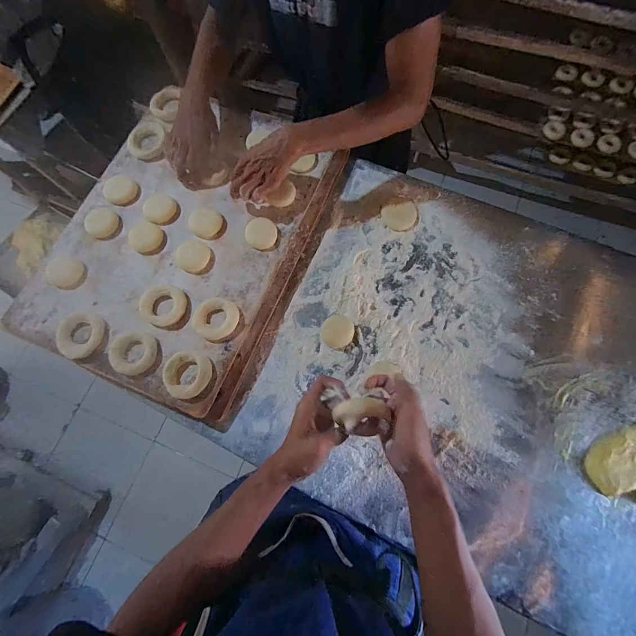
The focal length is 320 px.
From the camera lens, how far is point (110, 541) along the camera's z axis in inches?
54.15

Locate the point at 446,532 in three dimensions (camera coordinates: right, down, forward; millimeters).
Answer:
(142, 237, 358)

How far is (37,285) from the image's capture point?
1.930 feet

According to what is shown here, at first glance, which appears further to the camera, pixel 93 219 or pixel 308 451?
pixel 93 219

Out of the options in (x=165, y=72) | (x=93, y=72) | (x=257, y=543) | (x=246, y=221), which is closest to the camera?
(x=257, y=543)

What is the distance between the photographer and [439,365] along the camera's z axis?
56.2 cm

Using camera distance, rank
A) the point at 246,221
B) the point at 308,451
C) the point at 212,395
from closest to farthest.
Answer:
the point at 308,451 < the point at 212,395 < the point at 246,221

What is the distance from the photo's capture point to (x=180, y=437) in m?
1.486

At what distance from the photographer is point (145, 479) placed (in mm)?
1431

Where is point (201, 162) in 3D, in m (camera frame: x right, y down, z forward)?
(-0.220, -0.294, 0.613)

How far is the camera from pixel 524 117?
1356 mm

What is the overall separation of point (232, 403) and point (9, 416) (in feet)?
5.276

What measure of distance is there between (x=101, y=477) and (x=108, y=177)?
54.57 inches

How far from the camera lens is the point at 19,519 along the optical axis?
4.025 ft

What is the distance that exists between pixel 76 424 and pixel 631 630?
1859 millimetres

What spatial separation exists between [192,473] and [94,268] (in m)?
1.251

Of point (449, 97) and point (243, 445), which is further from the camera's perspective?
point (449, 97)

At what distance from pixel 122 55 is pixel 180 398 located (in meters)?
1.424

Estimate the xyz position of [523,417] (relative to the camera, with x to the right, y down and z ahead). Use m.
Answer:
(0.334, 0.161, 0.525)

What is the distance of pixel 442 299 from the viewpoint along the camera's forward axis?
59.5cm

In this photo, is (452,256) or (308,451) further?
(452,256)

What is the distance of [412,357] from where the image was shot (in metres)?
0.567

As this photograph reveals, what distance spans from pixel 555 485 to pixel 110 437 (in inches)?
65.66
